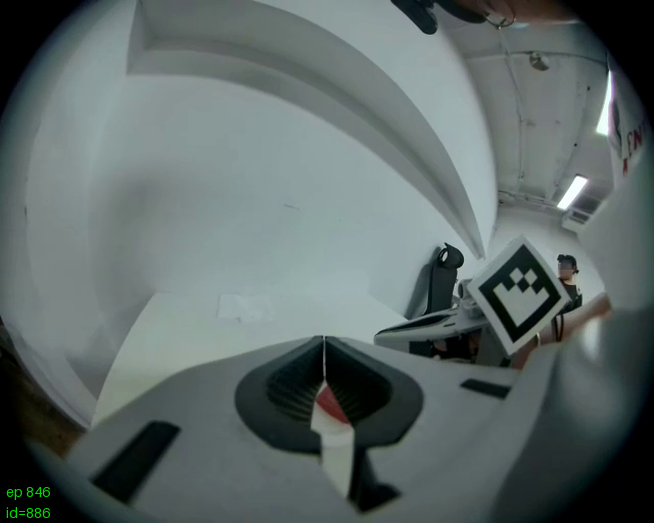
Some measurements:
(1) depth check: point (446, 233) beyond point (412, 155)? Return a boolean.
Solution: True
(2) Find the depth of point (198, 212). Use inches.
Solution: 11.6
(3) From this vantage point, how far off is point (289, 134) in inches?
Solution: 13.3
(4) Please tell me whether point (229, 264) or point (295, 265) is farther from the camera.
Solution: point (295, 265)
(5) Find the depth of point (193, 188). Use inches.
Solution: 10.6
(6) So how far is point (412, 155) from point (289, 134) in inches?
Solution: 23.6
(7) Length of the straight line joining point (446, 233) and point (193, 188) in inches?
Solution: 59.6
